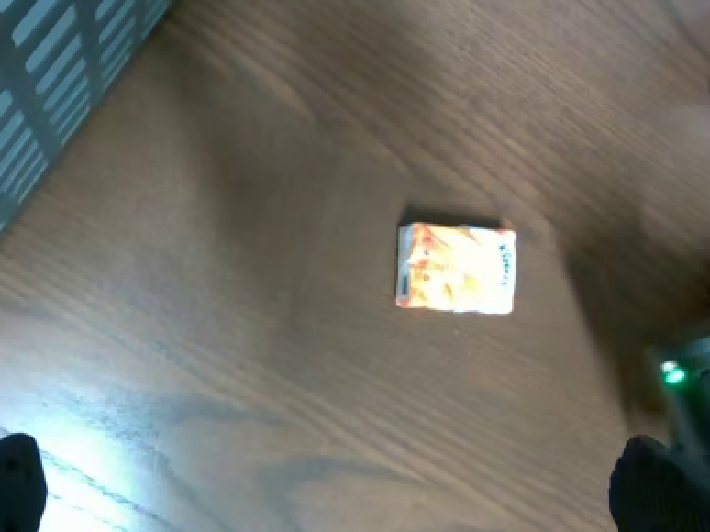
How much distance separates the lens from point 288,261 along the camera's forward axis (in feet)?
1.237

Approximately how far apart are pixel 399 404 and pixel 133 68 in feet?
0.887

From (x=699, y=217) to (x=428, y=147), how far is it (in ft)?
0.759

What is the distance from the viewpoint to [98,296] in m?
0.342

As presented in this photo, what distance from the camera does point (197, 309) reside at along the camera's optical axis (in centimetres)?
35.8

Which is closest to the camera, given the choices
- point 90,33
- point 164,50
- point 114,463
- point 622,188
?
point 90,33

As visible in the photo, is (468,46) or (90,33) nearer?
(90,33)

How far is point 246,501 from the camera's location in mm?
358

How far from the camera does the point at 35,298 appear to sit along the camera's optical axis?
1.089 feet

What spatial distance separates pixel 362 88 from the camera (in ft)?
1.316

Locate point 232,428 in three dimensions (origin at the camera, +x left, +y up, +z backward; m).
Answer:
(0.075, -0.098, -0.359)

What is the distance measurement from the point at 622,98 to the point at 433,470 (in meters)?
0.312

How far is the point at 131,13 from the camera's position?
10.79 inches

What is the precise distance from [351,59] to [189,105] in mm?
113

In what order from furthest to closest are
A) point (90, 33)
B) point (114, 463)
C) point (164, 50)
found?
1. point (164, 50)
2. point (114, 463)
3. point (90, 33)

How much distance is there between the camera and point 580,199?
1.457 ft

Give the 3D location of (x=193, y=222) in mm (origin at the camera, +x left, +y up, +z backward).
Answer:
(99, 27, -361)

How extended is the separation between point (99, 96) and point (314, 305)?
0.177 m

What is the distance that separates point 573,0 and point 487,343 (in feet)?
0.886

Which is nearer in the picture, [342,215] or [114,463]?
[114,463]

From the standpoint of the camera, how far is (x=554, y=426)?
42.3 cm

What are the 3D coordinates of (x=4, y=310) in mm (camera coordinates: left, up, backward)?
(199, -25, -326)

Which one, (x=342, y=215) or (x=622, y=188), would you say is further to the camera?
(x=622, y=188)
